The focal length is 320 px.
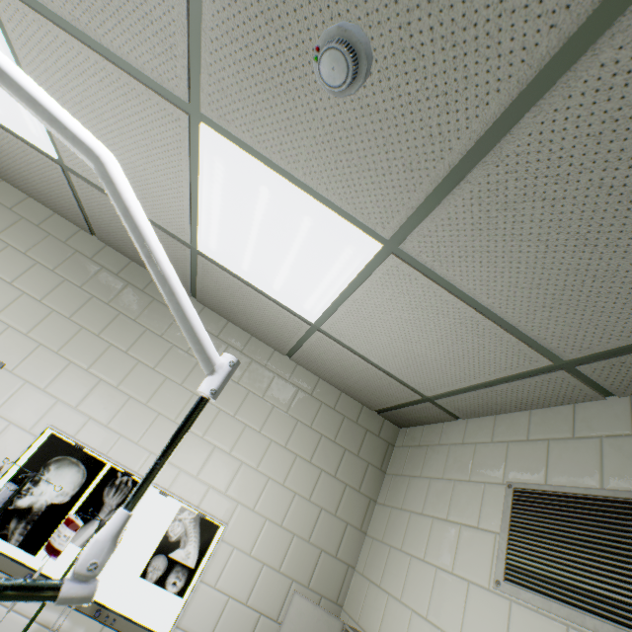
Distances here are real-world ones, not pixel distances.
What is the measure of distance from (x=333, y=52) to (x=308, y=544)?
9.63ft

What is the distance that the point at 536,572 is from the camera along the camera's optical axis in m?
1.37

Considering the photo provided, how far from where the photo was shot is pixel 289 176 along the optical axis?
1.37 metres

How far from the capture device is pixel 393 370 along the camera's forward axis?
2.25 meters

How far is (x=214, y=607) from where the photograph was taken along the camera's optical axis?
6.91ft

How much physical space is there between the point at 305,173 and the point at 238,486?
227 centimetres

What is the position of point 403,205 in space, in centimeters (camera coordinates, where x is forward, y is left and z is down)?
(122, -34, -43)

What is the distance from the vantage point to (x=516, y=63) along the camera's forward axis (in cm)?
78

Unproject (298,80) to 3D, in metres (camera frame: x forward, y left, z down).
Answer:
(1.04, 0.06, -0.78)

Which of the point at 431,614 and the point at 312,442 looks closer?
the point at 431,614

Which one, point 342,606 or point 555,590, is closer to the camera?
point 555,590

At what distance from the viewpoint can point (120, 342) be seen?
2539 millimetres

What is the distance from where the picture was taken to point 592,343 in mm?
1320

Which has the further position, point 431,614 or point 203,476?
point 203,476

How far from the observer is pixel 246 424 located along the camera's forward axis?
262 cm

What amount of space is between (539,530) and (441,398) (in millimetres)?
902

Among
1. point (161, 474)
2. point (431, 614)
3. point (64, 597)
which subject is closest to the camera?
point (64, 597)

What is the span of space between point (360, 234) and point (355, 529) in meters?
2.42

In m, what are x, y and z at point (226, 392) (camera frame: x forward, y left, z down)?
(2.66, 0.75, 0.64)

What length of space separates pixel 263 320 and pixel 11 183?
246 centimetres

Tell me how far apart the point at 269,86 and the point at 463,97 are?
642 mm

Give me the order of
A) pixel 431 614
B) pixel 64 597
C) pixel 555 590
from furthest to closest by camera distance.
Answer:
pixel 431 614, pixel 555 590, pixel 64 597

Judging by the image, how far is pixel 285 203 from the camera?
4.87 feet
